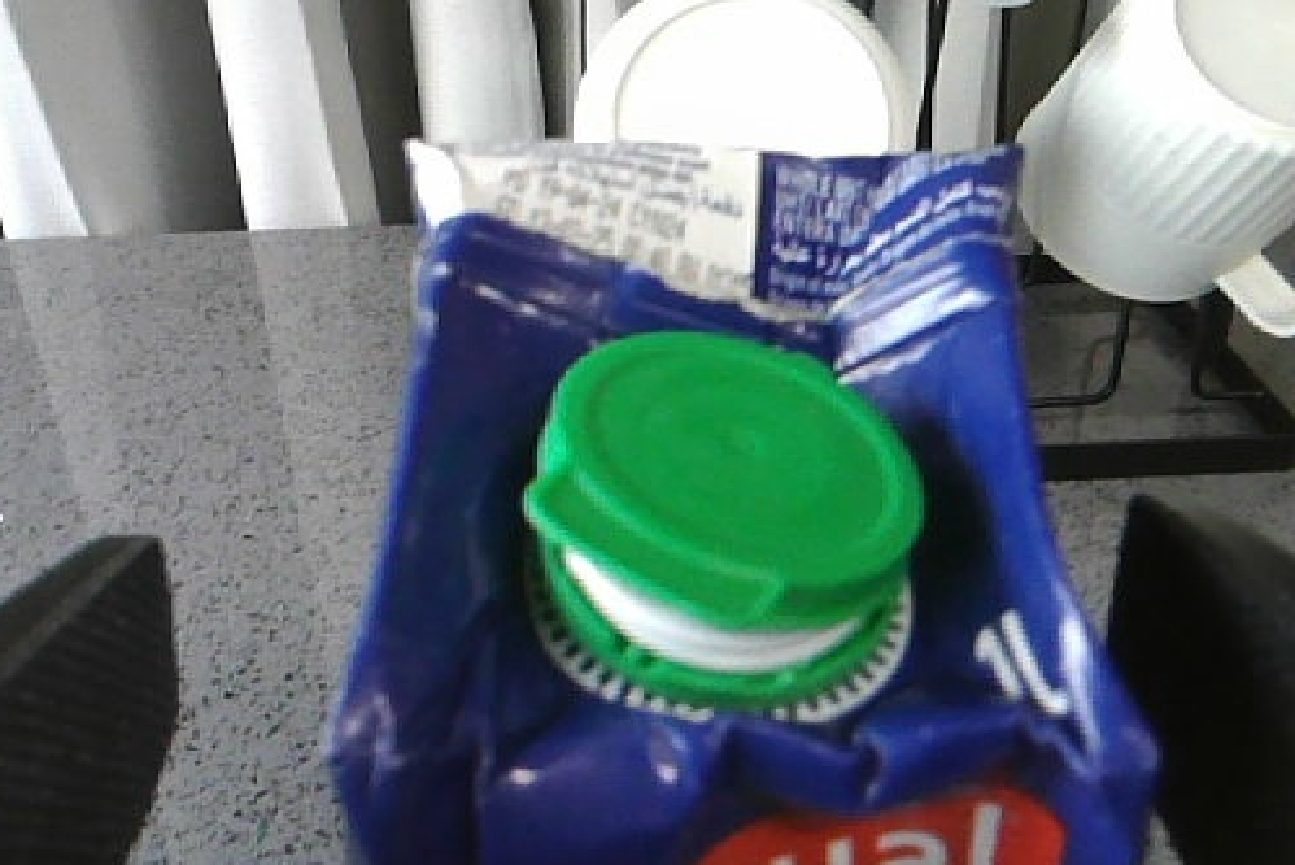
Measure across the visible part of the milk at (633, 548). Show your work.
Physical size ≈ 5.2 cm
Edge pixels: (380, 548), (1057, 548)
Apparent size = 1057 - 380 = 677 px
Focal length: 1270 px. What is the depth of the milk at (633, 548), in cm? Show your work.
Depth = focal length · physical size / apparent size = 1270 · 5.2 / 677 = 9.8 cm
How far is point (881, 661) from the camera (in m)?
0.100
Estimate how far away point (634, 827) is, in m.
0.090
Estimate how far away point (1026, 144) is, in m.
0.405
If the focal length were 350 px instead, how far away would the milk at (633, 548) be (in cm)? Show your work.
Depth = focal length · physical size / apparent size = 350 · 5.2 / 677 = 2.7 cm
